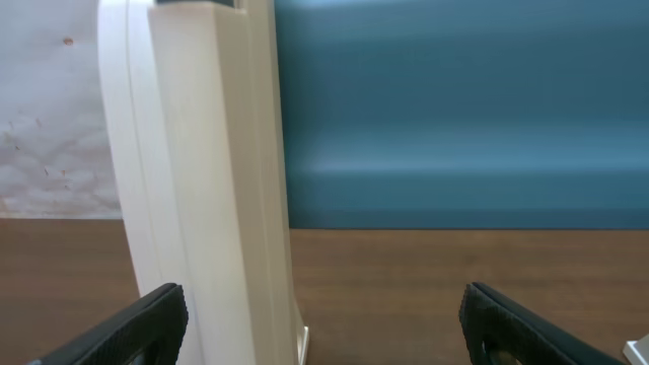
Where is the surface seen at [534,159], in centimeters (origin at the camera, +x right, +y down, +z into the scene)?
(19.5, -2.3, 30.2)

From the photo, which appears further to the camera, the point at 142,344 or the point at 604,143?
the point at 604,143

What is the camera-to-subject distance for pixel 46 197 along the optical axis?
19.55 inches

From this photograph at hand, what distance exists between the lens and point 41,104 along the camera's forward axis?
1.408 ft

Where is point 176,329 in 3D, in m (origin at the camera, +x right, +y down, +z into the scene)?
(-0.042, 0.041, 0.095)

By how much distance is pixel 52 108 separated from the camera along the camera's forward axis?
1.408ft

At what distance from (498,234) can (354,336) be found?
0.227 meters

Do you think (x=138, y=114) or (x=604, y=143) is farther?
(x=604, y=143)

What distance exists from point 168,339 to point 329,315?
10.11 inches

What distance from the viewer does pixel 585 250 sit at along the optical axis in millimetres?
368

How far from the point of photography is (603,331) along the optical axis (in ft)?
0.938

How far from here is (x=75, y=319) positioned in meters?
0.352

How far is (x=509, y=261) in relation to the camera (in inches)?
14.44

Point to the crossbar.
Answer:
(455, 112)

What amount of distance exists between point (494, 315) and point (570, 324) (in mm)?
295

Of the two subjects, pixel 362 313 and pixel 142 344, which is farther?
pixel 362 313

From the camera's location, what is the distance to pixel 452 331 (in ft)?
0.983

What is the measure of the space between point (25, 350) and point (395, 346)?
0.357m
